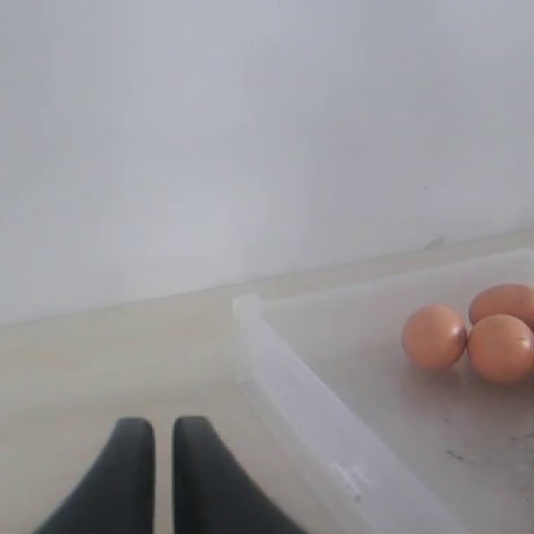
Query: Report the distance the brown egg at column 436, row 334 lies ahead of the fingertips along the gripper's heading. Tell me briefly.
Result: 34.5 centimeters more.
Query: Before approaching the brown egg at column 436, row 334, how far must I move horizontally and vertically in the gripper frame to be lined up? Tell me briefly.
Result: Go 18.6 centimeters to the right and 11.5 centimeters down.
